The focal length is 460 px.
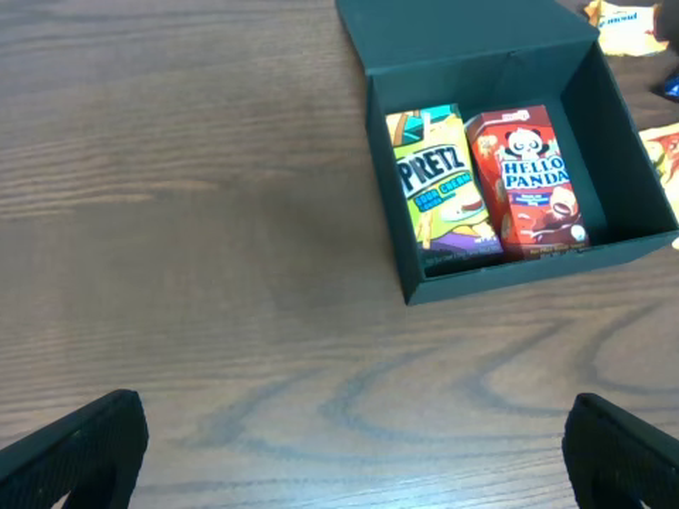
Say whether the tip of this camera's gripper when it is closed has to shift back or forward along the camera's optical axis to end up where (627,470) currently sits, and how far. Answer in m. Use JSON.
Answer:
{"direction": "back", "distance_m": 0.022}

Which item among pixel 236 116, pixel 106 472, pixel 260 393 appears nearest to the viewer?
pixel 106 472

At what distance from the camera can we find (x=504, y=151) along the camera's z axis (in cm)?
37.9

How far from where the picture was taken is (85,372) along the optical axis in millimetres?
387

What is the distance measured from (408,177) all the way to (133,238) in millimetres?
253

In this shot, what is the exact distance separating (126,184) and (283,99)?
0.564 ft

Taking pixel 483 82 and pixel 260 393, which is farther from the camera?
pixel 483 82

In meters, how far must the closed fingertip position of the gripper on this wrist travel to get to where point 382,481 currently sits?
0.296

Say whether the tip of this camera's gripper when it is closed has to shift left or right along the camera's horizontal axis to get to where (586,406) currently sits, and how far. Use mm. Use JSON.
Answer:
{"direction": "right", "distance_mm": 46}

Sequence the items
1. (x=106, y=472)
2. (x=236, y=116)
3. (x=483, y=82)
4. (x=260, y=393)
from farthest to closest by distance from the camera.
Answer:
(x=236, y=116) → (x=483, y=82) → (x=260, y=393) → (x=106, y=472)

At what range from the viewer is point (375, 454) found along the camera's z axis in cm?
35.9

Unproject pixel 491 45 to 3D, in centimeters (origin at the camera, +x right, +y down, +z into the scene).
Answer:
(12.7, -17.5, 37.9)

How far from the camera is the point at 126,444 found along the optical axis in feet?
0.297

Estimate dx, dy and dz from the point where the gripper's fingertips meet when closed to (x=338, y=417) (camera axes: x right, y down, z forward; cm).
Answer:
(-0.2, 9.7, 27.3)

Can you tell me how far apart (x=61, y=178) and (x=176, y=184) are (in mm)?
112

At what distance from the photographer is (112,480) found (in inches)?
3.37

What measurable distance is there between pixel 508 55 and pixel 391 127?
0.113 metres

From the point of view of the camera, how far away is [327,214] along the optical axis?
42.2cm

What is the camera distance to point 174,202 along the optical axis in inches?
16.95

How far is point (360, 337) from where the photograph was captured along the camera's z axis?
387 mm

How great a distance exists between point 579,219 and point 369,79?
7.97 inches

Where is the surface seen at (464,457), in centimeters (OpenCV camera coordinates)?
(9.8, 15.9, 35.6)

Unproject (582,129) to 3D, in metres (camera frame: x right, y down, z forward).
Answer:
(0.225, -0.116, 0.418)

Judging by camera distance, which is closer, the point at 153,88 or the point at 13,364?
the point at 13,364

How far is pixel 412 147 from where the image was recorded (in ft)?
1.321

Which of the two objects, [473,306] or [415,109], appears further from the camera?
[415,109]

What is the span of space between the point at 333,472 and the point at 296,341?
107mm
